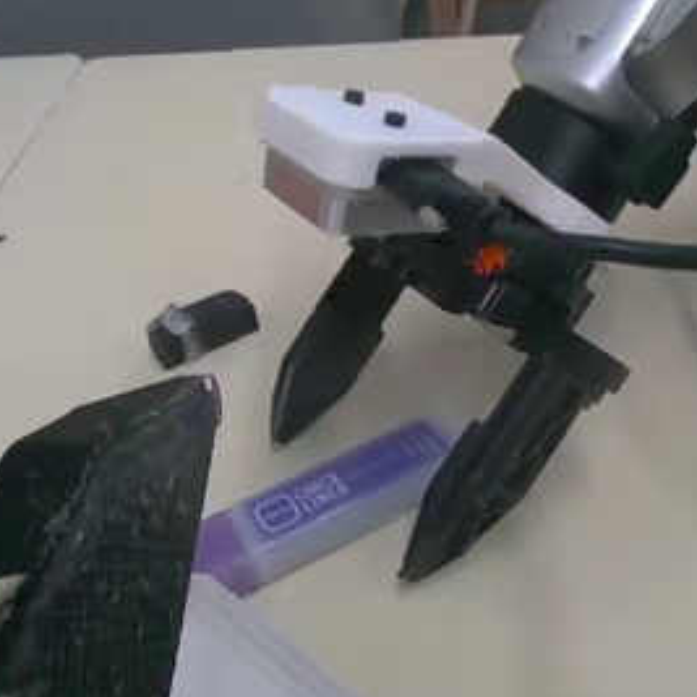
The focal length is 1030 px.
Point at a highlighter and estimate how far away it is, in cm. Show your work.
Location: (275, 515)
Edges: (311, 467), (348, 542)
Apparent size = sqrt((348 - 311)^2 + (542 - 467)^2) = 84 px
Physical size: about 2.5 cm
Distance from the camera = focal length * physical size / apparent size = 1030 * 2.5 / 84 = 30.7 cm
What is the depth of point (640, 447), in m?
0.33
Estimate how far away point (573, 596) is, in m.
0.29
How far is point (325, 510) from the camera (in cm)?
30.4
